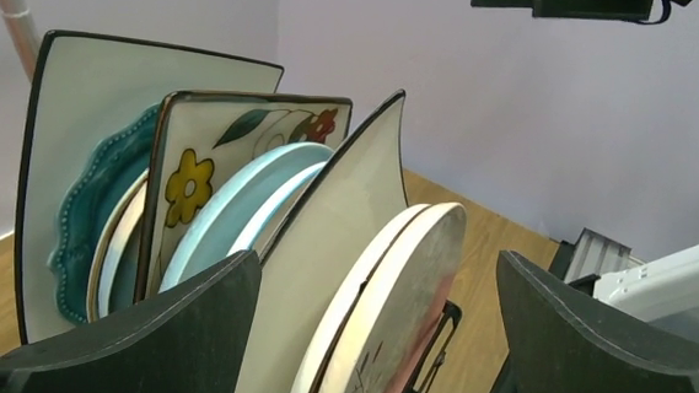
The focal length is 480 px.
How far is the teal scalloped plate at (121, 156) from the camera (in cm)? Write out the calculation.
Actual size ≈ 12.2 cm
Edges: (57, 304), (128, 127)
Size in pixels = sqrt((128 - 57)^2 + (304 - 127)^2) = 191 px
Distance = focal length * actual size / size in pixels = 480 * 12.2 / 191 = 30.7 cm
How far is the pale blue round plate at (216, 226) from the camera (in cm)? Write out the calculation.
Actual size ≈ 12.3 cm
Edges: (162, 279), (306, 142)
Size in pixels = sqrt((306 - 162)^2 + (279 - 142)^2) = 199 px
Distance = focal length * actual size / size in pixels = 480 * 12.3 / 199 = 29.7 cm
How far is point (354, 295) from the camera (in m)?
0.250
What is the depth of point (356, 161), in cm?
28.1
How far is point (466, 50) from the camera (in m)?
0.853
